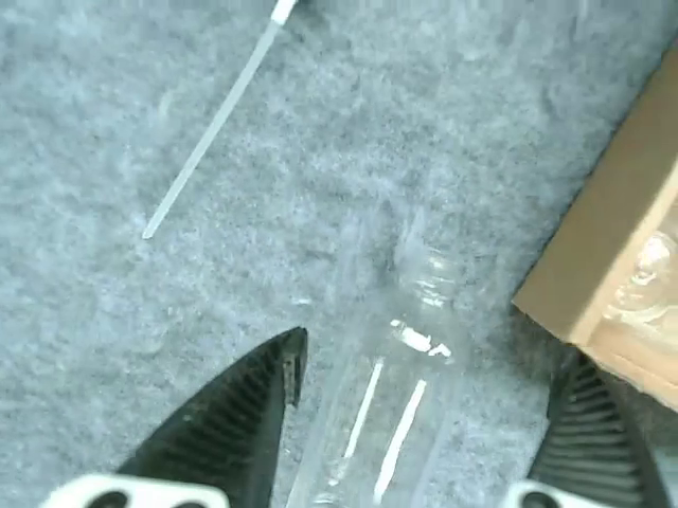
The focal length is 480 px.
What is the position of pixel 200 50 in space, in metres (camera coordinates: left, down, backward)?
(0.048, -0.065, -0.152)

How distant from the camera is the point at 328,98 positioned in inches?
6.15

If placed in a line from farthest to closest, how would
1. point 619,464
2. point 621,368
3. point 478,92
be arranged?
point 478,92 > point 621,368 > point 619,464

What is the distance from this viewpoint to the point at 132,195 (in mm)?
160

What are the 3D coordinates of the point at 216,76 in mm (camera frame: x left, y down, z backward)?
(43, -57, -153)

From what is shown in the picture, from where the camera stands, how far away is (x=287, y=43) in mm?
152

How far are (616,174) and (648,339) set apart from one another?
6.8cm

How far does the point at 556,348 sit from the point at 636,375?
41 millimetres

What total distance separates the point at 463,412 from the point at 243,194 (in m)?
0.114

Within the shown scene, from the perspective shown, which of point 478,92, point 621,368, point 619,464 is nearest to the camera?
point 619,464

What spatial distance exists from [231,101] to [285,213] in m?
0.040

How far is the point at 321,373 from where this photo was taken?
0.575ft

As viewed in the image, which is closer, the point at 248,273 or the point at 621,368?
the point at 621,368

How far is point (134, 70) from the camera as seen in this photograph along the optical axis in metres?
0.152

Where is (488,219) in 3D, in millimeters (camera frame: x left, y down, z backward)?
(-48, -12, -167)

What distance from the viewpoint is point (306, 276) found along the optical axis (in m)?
0.168

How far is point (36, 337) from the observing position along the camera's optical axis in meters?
0.167

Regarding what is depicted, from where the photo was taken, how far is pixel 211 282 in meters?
0.167

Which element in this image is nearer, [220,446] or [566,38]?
[220,446]

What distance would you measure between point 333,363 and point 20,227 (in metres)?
0.116

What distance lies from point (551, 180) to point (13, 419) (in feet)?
0.689

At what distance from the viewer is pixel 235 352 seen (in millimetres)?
172

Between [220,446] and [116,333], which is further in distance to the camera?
[116,333]
